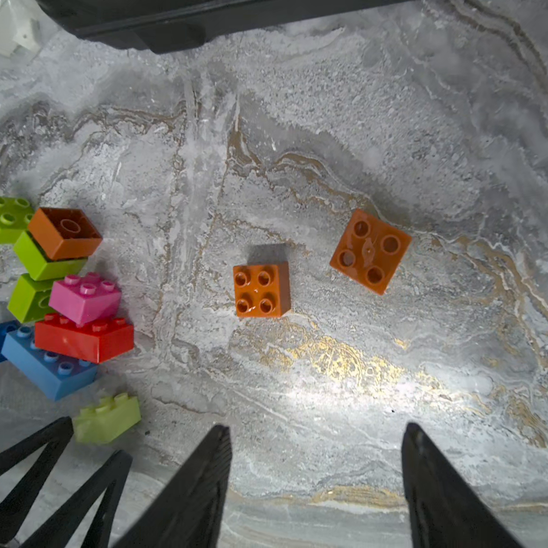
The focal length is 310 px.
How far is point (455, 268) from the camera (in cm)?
18.2
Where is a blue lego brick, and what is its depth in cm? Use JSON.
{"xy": [58, 373], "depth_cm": 23.5}
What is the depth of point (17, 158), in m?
0.264
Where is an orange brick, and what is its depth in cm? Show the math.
Pixel: (372, 248)
Edge pixels: (341, 237), (397, 266)
Size in pixels = √((397 − 341)² + (266 − 237)²) = 63 px
Physical size ≈ 3.1 cm
Distance from the camera = focal length × physical size / size in pixels = 310 × 3.1 / 63 = 15.3 cm
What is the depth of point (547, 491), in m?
0.180
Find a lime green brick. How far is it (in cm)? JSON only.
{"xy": [0, 215], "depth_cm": 23.8}
